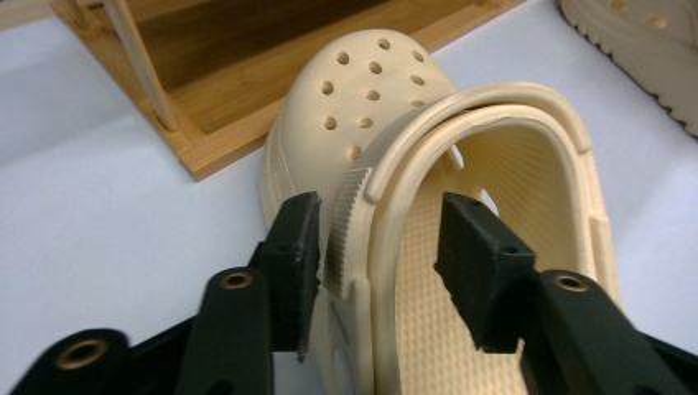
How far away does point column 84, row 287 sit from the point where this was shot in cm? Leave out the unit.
16.8

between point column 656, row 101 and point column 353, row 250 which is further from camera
point column 656, row 101

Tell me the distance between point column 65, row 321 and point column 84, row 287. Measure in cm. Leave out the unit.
1.6

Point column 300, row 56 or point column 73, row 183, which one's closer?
point column 73, row 183

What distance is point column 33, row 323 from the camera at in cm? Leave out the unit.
15.7

